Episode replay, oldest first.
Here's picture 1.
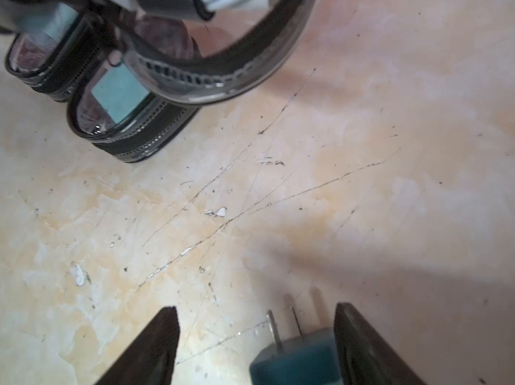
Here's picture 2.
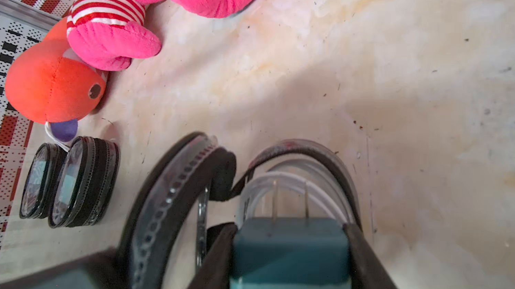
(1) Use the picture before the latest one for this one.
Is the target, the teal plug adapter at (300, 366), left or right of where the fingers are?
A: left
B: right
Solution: B
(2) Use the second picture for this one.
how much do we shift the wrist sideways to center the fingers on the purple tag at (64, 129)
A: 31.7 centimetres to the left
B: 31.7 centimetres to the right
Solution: A
